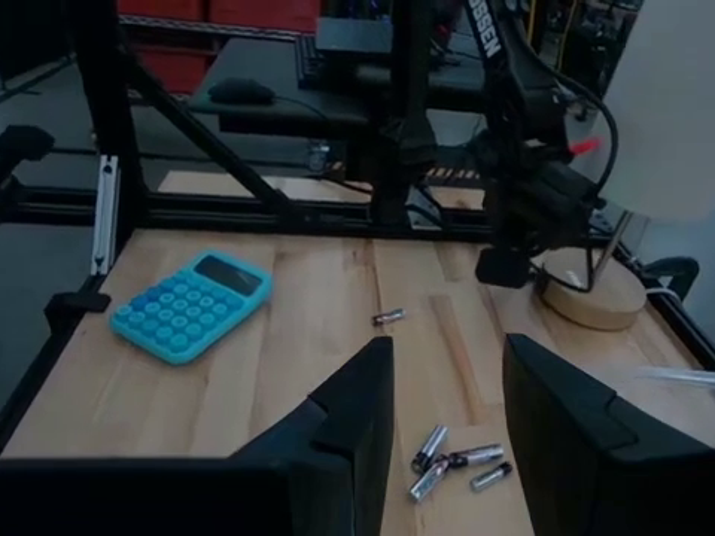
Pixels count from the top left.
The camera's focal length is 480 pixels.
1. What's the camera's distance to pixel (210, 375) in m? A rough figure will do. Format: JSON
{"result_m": 0.50}
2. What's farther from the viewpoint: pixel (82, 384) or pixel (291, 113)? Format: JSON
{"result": "pixel (291, 113)"}
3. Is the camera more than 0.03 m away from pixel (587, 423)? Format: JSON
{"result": true}
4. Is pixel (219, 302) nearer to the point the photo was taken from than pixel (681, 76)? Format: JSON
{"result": false}
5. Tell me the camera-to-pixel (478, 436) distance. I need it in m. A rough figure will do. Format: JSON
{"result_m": 0.46}
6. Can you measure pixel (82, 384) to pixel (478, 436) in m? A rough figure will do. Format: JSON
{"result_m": 0.38}
